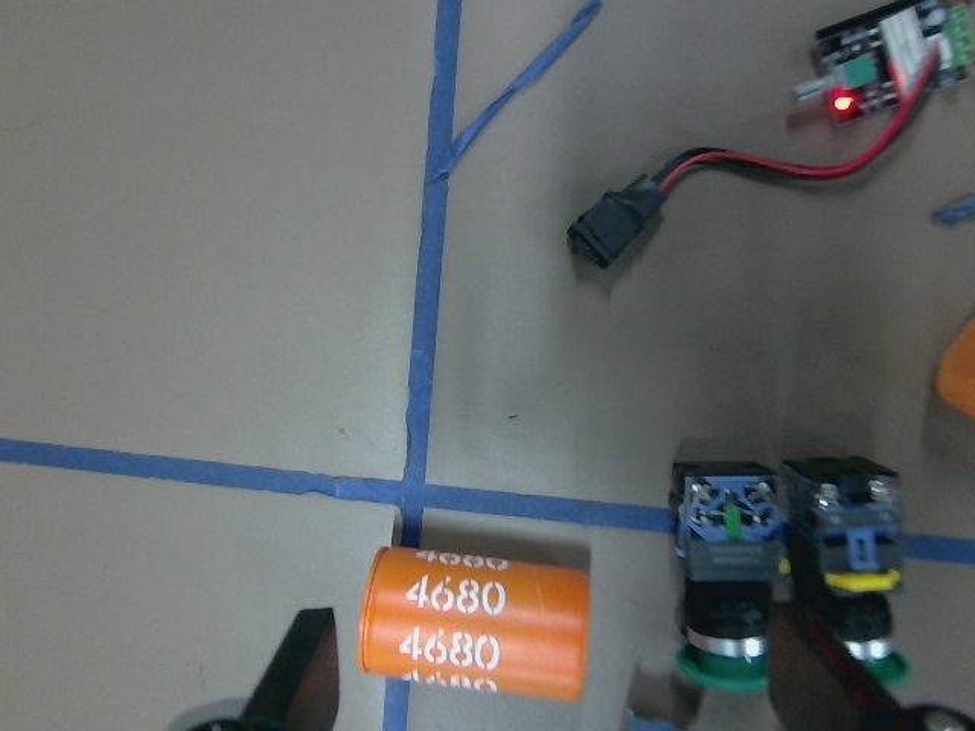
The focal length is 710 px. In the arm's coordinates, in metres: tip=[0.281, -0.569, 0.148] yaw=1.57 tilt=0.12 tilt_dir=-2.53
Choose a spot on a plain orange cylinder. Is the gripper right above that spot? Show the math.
Plain orange cylinder: at (492, 625)
Where the gripper would land: (547, 505)
Error right in the image ≈ -0.019 m
Error up in the image ≈ -0.032 m
Image right, in the arm's axes = (cos(yaw), sin(yaw)) = (cos(1.57), sin(1.57)) = (0.001, 1.000)
Image up, in the arm's axes = (-sin(yaw), cos(yaw)) = (-1.000, 0.001)
Move = error right × image right + error up × image up = -0.019 × (0.001, 1.000) + (-0.032) × (-1.000, 0.001) = (0.032, -0.019) m
New position = tip + move = (0.281, -0.569) + (0.032, -0.019) = (0.313, -0.588) m
Length of the move = √(0.032² + (-0.019)²) = 0.037 m
Lined up (within 0.02 m)? 0.037 ≥ 0.02, so no
